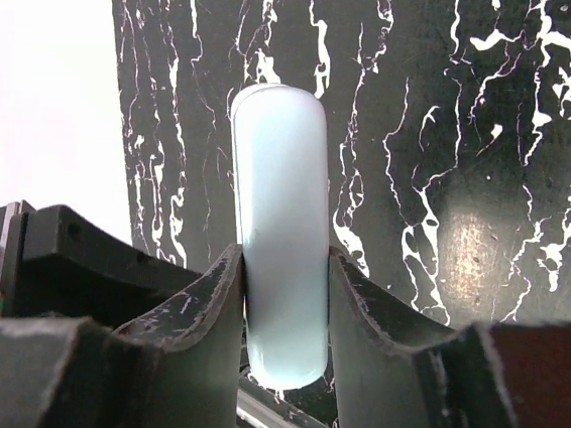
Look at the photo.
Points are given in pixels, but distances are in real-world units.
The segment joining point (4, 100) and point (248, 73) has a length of 28 cm.
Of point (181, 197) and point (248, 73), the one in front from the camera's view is point (248, 73).
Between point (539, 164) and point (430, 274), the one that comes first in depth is point (539, 164).
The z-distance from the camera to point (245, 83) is 33 cm.
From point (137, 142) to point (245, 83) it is 19 cm.
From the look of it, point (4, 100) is 41 cm from the camera.
